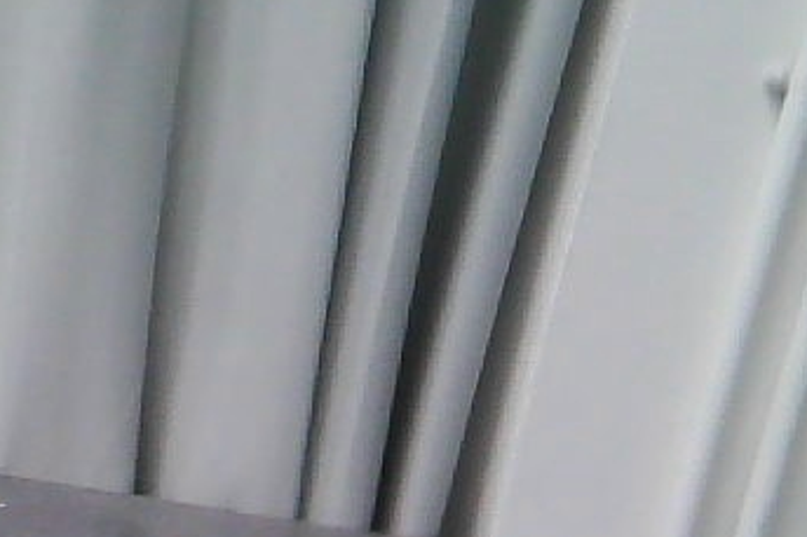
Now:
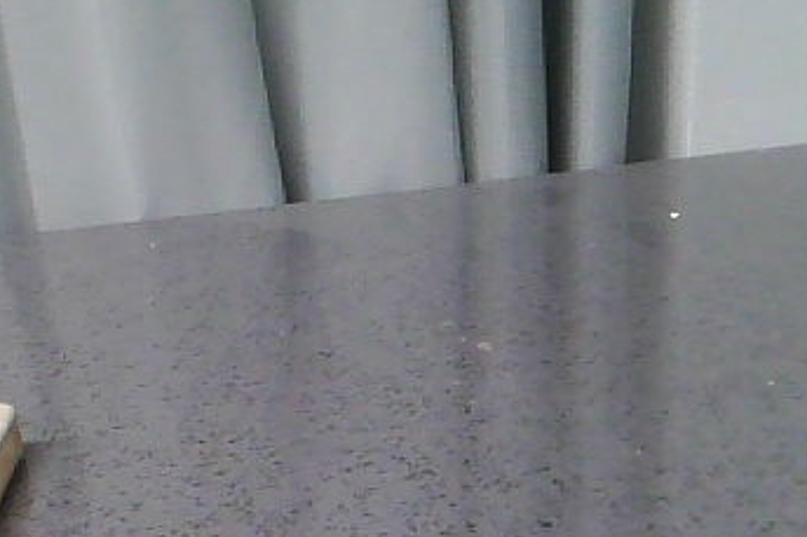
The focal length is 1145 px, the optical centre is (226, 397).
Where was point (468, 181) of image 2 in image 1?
[300, 519]
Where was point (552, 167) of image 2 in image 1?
[375, 526]
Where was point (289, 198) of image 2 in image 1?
[138, 488]
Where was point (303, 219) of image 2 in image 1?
[146, 516]
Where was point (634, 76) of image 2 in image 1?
[460, 465]
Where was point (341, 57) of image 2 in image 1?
[218, 378]
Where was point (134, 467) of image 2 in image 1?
out of view
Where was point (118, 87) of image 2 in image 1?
[10, 348]
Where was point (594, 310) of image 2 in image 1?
out of view
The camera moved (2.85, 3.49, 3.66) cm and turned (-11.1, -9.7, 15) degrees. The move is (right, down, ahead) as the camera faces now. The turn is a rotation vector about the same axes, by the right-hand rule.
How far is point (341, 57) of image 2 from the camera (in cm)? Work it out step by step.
Same point in image 1: (218, 378)
Lens distortion: small
With the camera's turn undone = (218, 378) rotated by (11.1, 9.7, -15) degrees = (379, 130)
Parallax in y = 130 − 57 = 73 px
Pixels from centre = 130 − 397 = -267 px
Depth = (focal length × move down − pixels from centre × move ahead) ÷ parallax = (1145 × 3.49 − (-267) × 3.66) ÷ 73 = (3996.05 − (-977.22)) ÷ 73 = 4973.27 ÷ 73 = 68.1 cm
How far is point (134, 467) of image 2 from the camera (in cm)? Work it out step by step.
Same point in image 1: out of view, so can't triangulate
Estimated depth ≈ 39.0 cm
